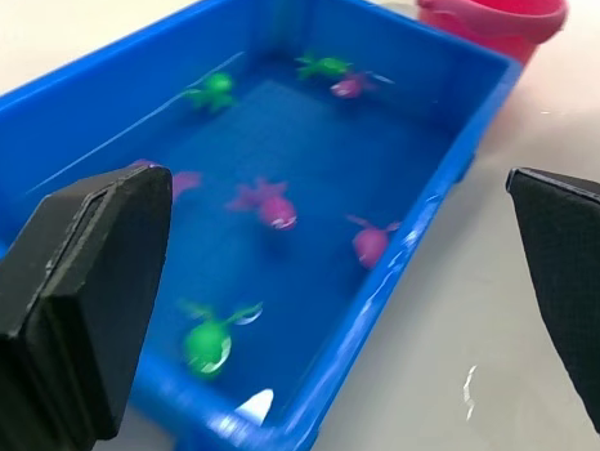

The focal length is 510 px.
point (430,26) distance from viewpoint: 0.336 m
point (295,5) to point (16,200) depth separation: 0.126 m
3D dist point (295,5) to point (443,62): 0.114 m
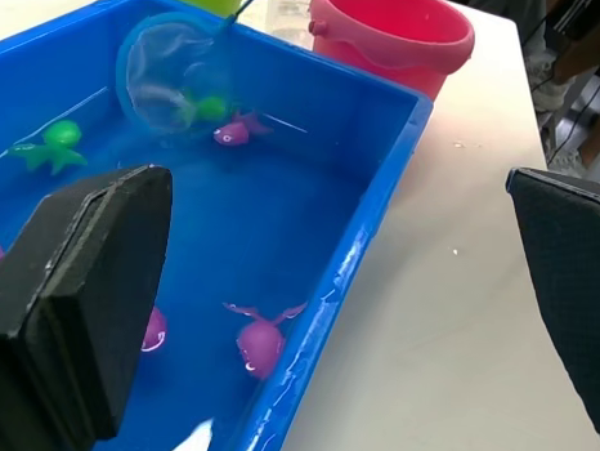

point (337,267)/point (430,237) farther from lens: point (430,237)
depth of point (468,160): 0.400 m
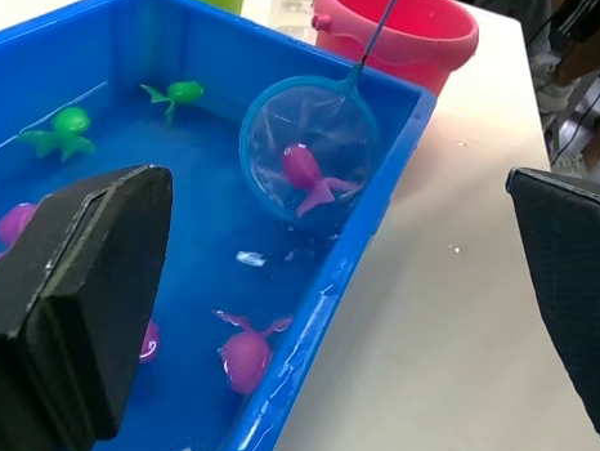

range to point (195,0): 0.297 m
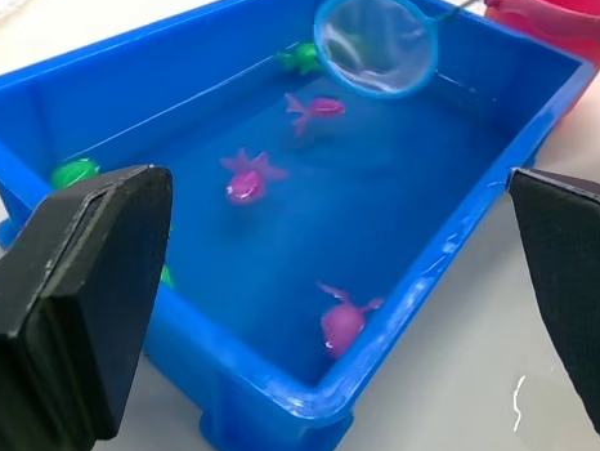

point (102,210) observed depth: 0.069 m
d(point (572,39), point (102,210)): 0.350 m
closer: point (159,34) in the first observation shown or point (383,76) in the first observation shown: point (159,34) in the first observation shown
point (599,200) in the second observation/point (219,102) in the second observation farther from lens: point (219,102) in the second observation
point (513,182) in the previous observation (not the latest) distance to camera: 0.097 m
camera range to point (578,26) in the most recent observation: 0.318 m
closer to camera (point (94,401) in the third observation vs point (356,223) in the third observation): point (94,401) in the third observation
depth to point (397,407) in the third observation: 0.219 m
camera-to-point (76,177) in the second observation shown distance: 0.266 m
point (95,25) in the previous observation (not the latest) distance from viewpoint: 0.273 m
